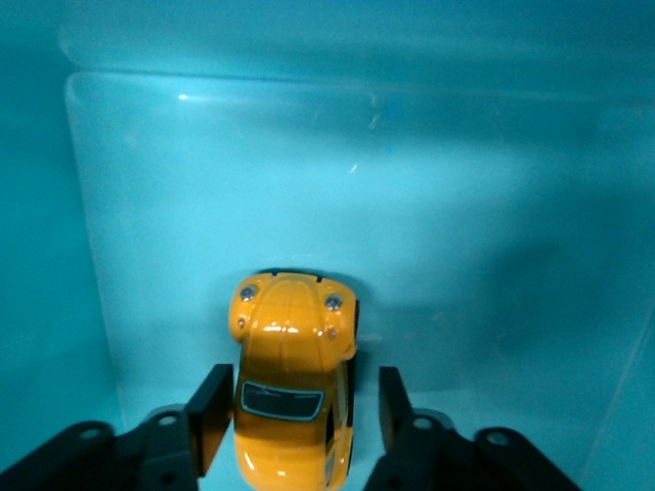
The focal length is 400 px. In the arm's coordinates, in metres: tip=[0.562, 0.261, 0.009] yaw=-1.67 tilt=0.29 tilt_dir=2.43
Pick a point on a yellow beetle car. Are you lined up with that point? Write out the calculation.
Yellow beetle car: pixel (292, 319)
Spot straight below the gripper: (305, 399)
Offset right in the picture ≈ -0.003 m
Offset up in the picture ≈ 0.040 m
Picture right, in the arm's axes = (cos(yaw), sin(yaw)) = (cos(-1.67), sin(-1.67)) = (-0.099, -0.995)
Picture up, in the arm's axes = (-sin(yaw), cos(yaw)) = (0.995, -0.099)
Move = offset right * picture right + offset up * picture up = -0.003 * (-0.099, -0.995) + 0.040 * (0.995, -0.099) = (0.040, -0.001) m
Goal = tip + move = (0.562, 0.261) + (0.040, -0.001) = (0.602, 0.260) m
Distance to move = sqrt(0.040^2 + (-0.001)^2) = 0.040 m
Lined up (within 0.02 m)? 0.040 >= 0.02, so no
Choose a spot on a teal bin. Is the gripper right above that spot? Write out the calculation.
Teal bin: pixel (446, 155)
Spot straight below the gripper: (305, 399)
Offset right in the picture ≈ 0.050 m
Offset up in the picture ≈ 0.098 m
Picture right, in the arm's axes = (cos(yaw), sin(yaw)) = (cos(-1.67), sin(-1.67)) = (-0.099, -0.995)
Picture up, in the arm's axes = (-sin(yaw), cos(yaw)) = (0.995, -0.099)
Move = offset right * picture right + offset up * picture up = 0.050 * (-0.099, -0.995) + 0.098 * (0.995, -0.099) = (0.093, -0.059) m
Goal = tip + move = (0.562, 0.261) + (0.093, -0.059) = (0.655, 0.202) m
Distance to move = sqrt(0.093^2 + (-0.059)^2) = 0.110 m
Lined up (within 0.02 m)? 0.110 >= 0.02, so no
